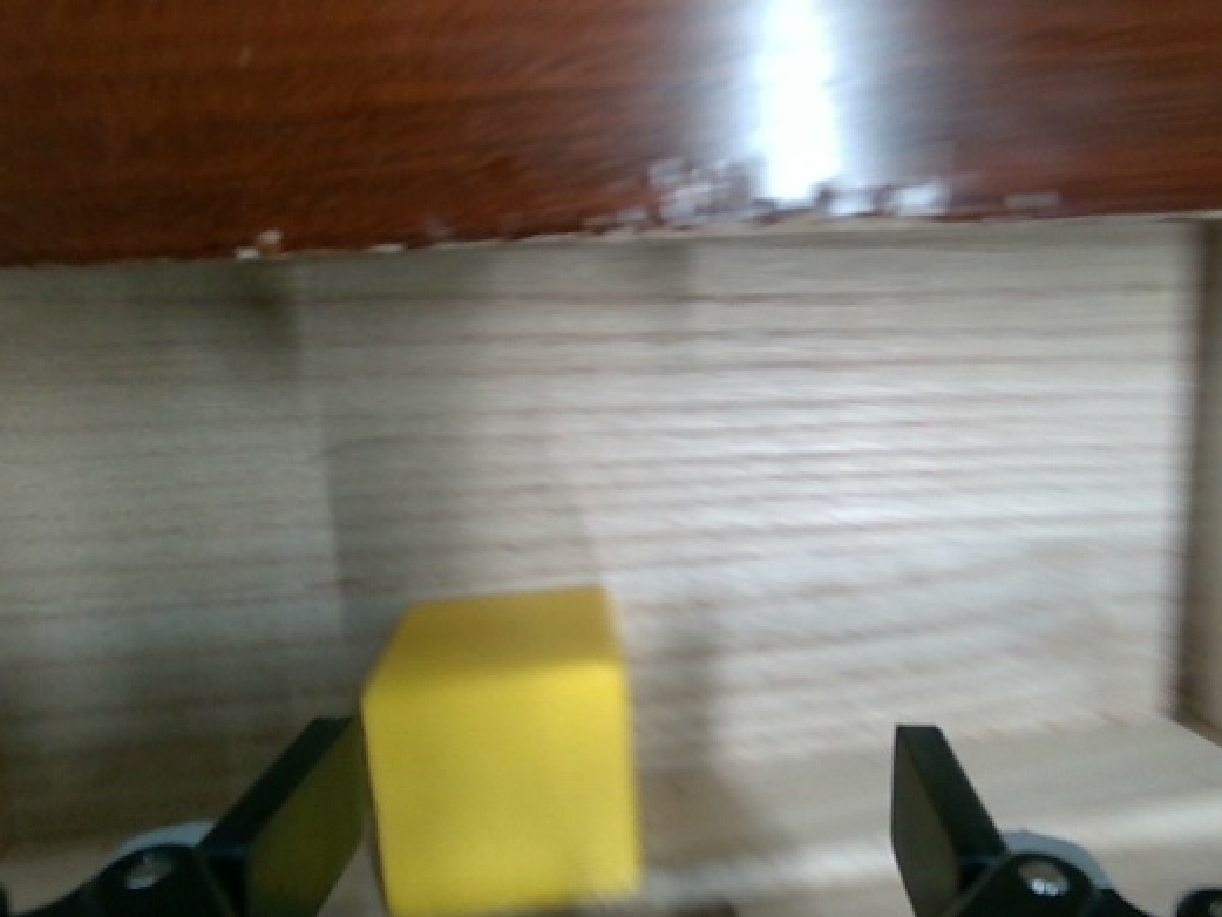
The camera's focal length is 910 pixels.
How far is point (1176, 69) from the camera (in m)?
0.14
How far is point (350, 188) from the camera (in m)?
0.12
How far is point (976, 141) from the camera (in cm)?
13.2
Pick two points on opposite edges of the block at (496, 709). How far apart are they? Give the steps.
Real size ≈ 6.8 cm
Opposite edges: (482, 595), (521, 912)
Size in the image = sqrt((521 - 482)^2 + (912 - 595)^2) = 319 px
